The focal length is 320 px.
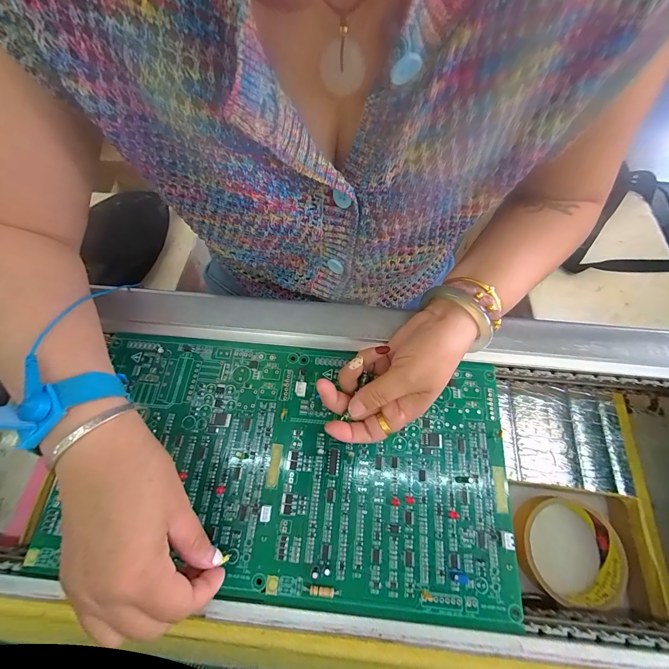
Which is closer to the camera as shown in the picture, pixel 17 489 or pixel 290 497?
pixel 290 497

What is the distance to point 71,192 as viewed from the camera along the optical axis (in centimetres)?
24.0

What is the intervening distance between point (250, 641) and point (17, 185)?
1.090 ft

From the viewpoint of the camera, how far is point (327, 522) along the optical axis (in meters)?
0.24

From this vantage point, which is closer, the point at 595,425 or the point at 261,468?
the point at 261,468

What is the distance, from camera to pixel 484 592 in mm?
222

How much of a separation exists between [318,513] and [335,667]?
0.279 feet

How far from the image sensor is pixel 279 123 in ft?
0.64

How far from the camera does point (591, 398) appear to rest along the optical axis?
0.37 metres

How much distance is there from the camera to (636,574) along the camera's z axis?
27.4 centimetres

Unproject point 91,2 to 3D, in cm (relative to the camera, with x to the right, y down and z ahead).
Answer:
(-11.6, -15.9, 15.2)

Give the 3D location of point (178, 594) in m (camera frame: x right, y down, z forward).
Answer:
(-0.087, 0.144, 0.176)

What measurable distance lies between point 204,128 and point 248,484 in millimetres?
252

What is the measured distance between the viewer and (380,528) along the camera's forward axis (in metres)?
0.24

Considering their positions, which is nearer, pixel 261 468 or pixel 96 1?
pixel 96 1

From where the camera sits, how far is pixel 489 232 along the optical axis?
30.3cm

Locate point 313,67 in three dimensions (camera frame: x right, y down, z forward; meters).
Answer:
(-0.012, -0.158, 0.188)

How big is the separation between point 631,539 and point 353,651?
0.875 ft

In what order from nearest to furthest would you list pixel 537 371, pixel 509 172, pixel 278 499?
1. pixel 509 172
2. pixel 278 499
3. pixel 537 371

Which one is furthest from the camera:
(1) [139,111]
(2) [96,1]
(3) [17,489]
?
(3) [17,489]

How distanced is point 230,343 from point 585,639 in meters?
0.34

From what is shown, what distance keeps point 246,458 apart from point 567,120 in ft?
1.06

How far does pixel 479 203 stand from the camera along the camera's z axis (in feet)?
0.81
